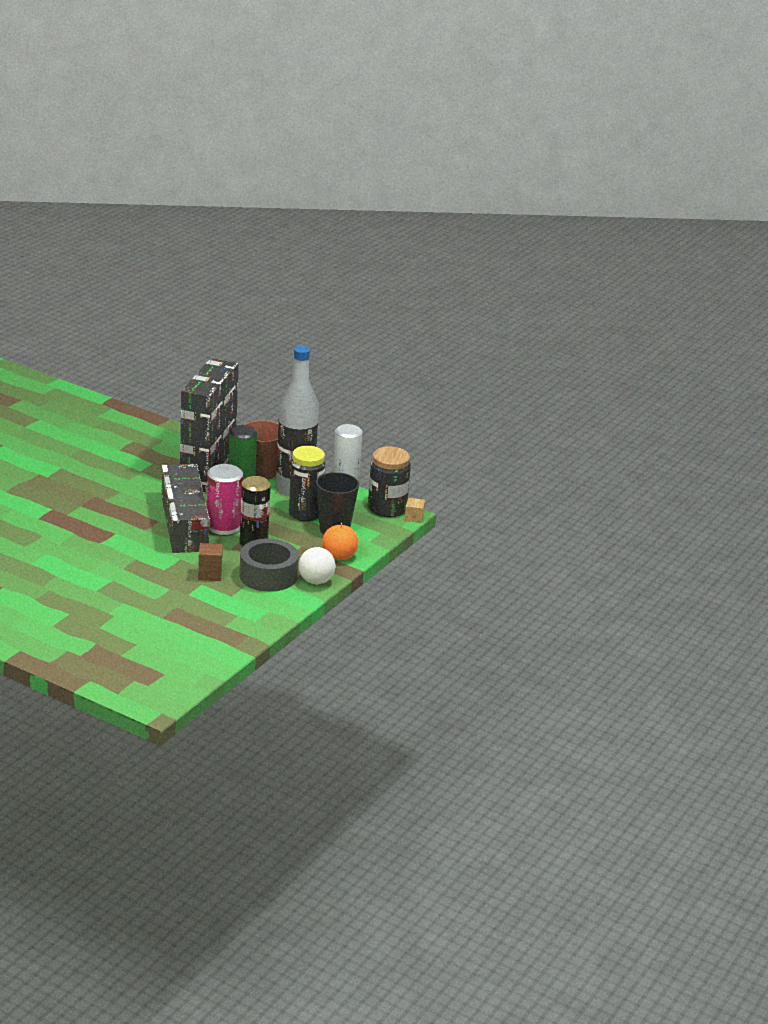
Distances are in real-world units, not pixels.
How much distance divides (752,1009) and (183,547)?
1.35 m

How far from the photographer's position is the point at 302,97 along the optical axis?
6.74 m

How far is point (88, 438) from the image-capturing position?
12.937 feet

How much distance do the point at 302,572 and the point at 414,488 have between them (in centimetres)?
175.1

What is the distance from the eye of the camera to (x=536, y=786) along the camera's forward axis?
412.8 cm

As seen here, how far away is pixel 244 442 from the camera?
3717mm

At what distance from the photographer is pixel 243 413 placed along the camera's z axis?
553.4cm

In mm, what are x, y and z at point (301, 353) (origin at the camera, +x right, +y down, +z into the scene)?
(-156, -299, 3662)

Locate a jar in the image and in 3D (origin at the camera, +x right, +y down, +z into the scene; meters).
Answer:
[305,482], at (-0.148, -0.056, 3.664)

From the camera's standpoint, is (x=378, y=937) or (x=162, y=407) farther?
(x=162, y=407)

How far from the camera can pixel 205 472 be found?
12.342 feet

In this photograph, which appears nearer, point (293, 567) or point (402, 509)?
point (293, 567)

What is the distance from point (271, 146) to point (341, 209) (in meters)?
0.35

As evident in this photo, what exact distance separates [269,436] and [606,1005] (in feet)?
4.17

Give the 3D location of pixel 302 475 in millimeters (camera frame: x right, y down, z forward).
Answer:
(-154, -69, 3658)

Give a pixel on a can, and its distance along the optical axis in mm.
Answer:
(347, 450), 3758 mm

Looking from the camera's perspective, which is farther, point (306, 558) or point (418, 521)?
point (418, 521)

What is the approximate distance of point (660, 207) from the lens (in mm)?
7092

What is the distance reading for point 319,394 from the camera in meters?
5.67
